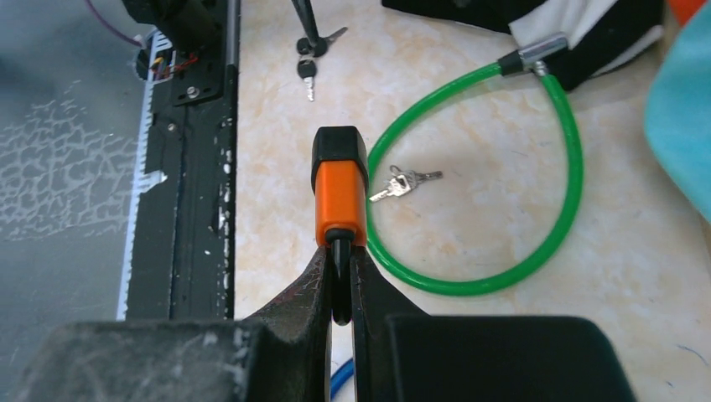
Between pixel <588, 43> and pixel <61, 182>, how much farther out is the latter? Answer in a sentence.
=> Compared with pixel <588, 43>, pixel <61, 182> is farther from the lens by 5.9 inches.
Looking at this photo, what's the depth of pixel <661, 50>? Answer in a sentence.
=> The estimated depth of pixel <661, 50> from the camera is 12.1 inches.
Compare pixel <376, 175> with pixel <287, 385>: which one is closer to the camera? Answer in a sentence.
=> Of pixel <376, 175> and pixel <287, 385>, the one in front from the camera's view is pixel <287, 385>.
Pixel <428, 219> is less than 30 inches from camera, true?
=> yes
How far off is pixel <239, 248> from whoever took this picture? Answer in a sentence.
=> Pixel <239, 248> sits 14.6 inches from the camera.
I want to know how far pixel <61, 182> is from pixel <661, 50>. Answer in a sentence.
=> The distance from pixel <61, 182> to pixel <661, 50> is 26.1 inches.
